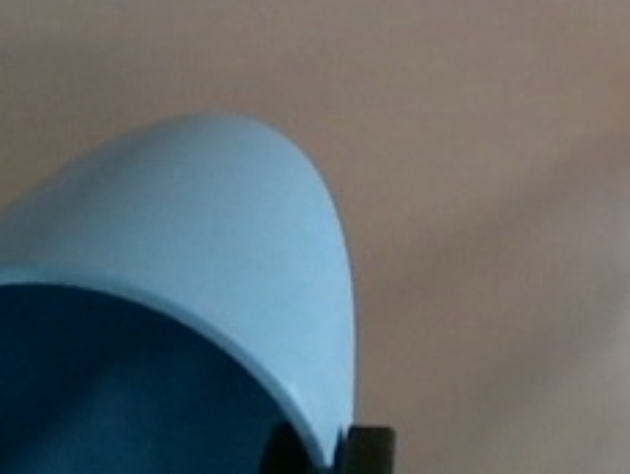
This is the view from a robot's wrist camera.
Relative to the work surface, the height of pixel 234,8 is 0.0 inches.
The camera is 11.9 inches above the work surface.
